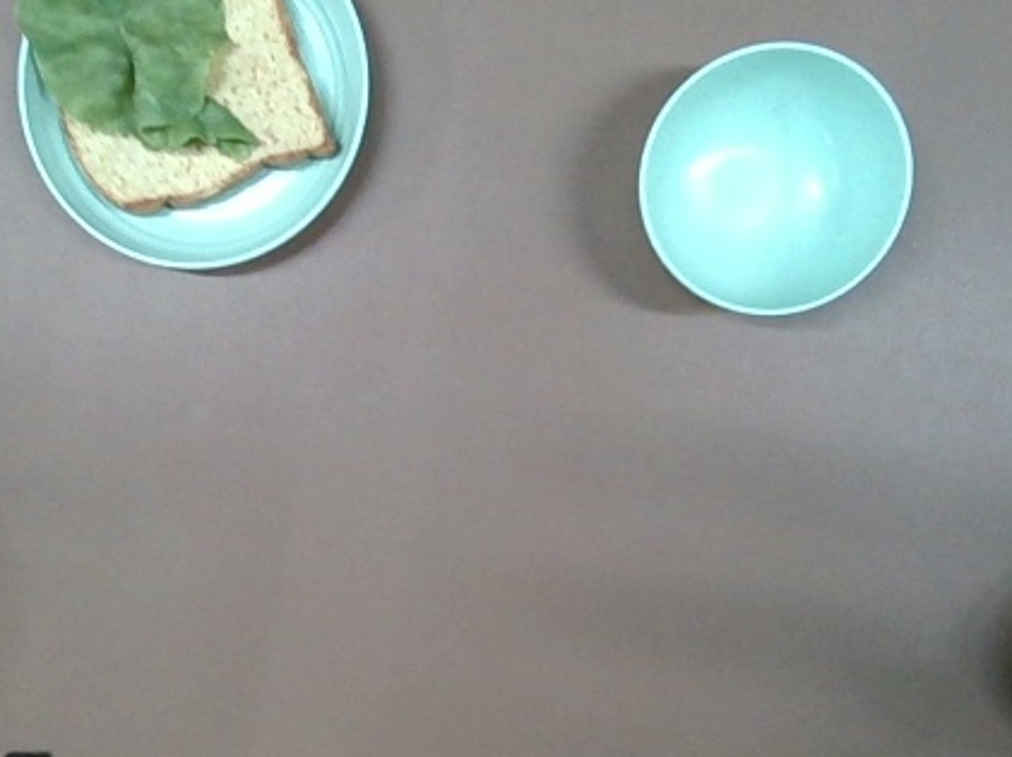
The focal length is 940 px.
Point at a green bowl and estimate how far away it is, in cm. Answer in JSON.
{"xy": [775, 171], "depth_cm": 50.7}
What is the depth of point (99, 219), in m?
0.537
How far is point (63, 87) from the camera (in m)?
0.511
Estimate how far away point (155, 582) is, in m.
0.580
